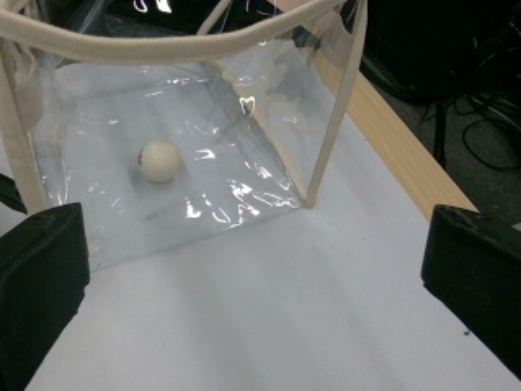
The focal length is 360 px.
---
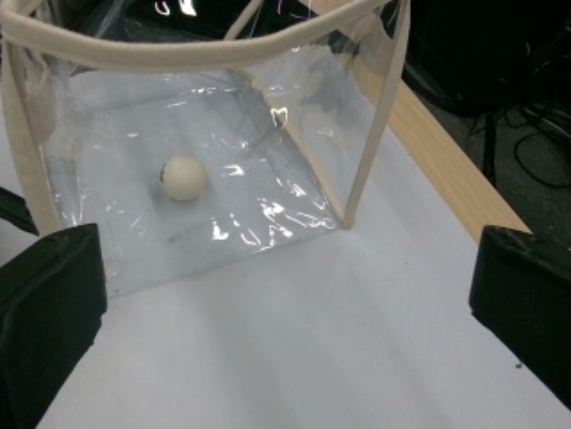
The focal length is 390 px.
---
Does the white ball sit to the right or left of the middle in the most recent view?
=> left
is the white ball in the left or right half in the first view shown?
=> left
